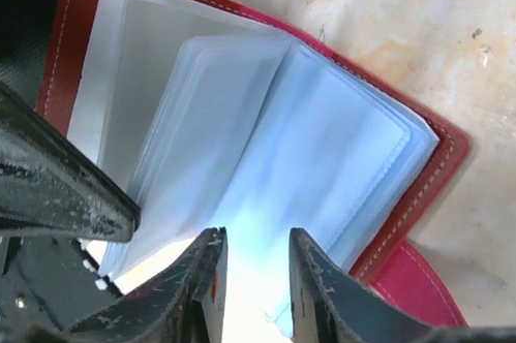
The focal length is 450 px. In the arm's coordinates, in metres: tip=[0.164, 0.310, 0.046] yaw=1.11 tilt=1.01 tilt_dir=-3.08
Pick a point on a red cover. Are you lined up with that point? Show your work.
Red cover: pixel (393, 270)
Spot straight below the gripper: (309, 225)
Offset right in the image ≈ 0.034 m
Offset up in the image ≈ -0.014 m
Image right, in the arm's axes = (cos(yaw), sin(yaw)) = (cos(1.11), sin(1.11)) = (0.445, 0.896)
Image up, in the arm's axes = (-sin(yaw), cos(yaw)) = (-0.896, 0.445)
Move = offset right × image right + offset up × image up = 0.034 × (0.445, 0.896) + (-0.014) × (-0.896, 0.445) = (0.028, 0.024) m
Target = tip + move = (0.164, 0.310) + (0.028, 0.024) = (0.192, 0.334) m
Distance to move = √(0.028² + 0.024²) = 0.037 m
Lined up (within 0.02 m)? 0.037 ≥ 0.02, so no
